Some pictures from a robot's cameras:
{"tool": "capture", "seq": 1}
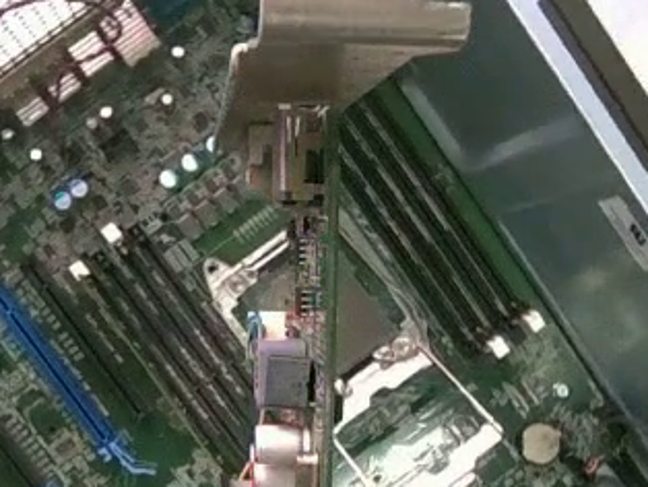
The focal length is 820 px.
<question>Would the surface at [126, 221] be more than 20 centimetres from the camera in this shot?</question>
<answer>yes</answer>
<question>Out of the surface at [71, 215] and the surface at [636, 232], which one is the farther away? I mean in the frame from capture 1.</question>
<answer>the surface at [71, 215]</answer>
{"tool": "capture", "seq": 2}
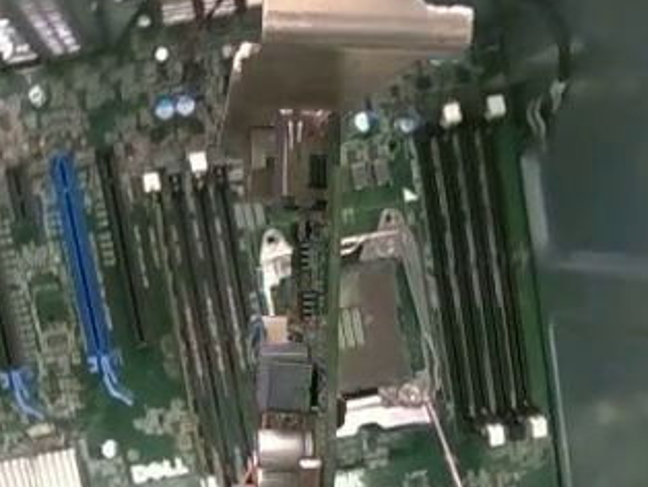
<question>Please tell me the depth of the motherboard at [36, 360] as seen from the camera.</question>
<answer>36.0 centimetres</answer>
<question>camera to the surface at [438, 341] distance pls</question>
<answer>39.0 centimetres</answer>
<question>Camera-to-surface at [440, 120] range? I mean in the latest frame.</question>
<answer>38.1 centimetres</answer>
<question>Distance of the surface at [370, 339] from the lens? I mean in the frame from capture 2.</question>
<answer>38.4 centimetres</answer>
